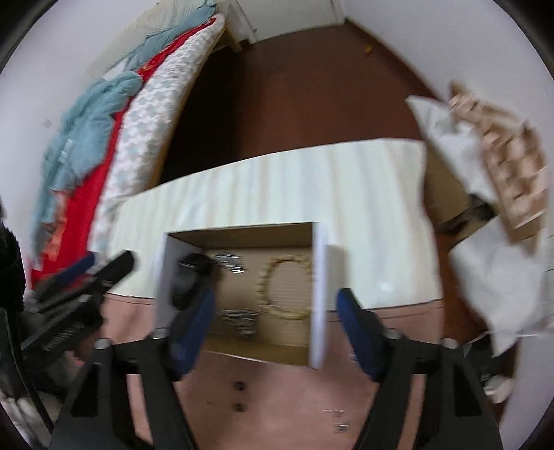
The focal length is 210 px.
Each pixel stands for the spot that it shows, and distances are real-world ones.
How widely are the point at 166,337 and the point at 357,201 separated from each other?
234 mm

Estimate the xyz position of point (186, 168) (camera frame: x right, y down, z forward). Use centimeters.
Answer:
(-47.6, -35.9, 103.0)

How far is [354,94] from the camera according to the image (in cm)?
84.5

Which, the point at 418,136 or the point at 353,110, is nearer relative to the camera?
the point at 418,136

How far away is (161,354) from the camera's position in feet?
0.20

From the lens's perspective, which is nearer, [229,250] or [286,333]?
[286,333]

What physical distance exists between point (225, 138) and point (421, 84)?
1.10m

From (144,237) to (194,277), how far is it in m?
0.19

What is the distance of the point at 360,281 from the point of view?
0.21m

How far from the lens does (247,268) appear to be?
257 mm

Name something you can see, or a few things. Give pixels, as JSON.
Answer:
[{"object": "bracelet", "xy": [280, 287]}]

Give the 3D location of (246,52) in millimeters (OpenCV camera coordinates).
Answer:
(-262, -1626, 1369)

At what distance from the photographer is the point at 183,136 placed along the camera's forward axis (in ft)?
3.75

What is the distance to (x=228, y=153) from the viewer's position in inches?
37.71

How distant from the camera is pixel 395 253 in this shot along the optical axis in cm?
20.6

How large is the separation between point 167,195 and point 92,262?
0.678 ft

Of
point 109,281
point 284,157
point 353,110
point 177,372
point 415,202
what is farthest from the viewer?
point 353,110

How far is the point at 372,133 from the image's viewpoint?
755mm
